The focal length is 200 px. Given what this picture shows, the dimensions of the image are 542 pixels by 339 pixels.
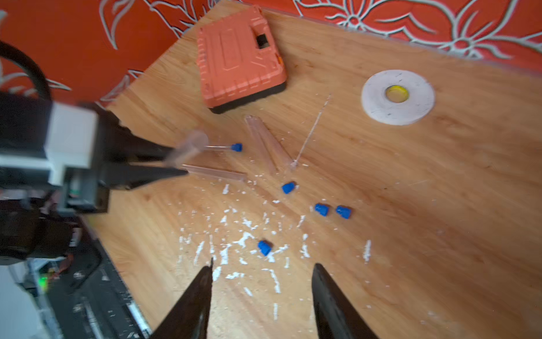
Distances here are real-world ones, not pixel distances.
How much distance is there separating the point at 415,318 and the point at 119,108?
74.7 cm

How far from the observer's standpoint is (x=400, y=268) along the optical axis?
286 millimetres

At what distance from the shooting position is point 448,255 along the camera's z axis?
0.932ft

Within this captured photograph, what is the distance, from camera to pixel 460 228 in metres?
0.294

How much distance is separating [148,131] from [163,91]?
0.125 meters

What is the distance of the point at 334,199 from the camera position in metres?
0.337

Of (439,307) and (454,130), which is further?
(454,130)

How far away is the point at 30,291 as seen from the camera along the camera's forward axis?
0.357 metres

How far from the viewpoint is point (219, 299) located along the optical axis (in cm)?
30.5

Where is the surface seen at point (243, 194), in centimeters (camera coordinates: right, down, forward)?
(-5.4, 4.4, 36.6)

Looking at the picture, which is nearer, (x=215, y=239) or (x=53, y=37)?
(x=215, y=239)

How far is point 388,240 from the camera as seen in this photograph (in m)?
0.301

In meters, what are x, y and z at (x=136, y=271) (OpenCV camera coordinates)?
(-0.240, 0.169, 0.341)

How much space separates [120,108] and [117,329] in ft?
1.596

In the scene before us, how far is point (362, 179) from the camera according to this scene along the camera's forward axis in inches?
13.51

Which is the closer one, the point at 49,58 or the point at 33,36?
the point at 33,36

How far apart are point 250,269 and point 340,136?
0.905 feet

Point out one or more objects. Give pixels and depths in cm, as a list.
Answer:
- capped tube (219, 147): 41.8 cm
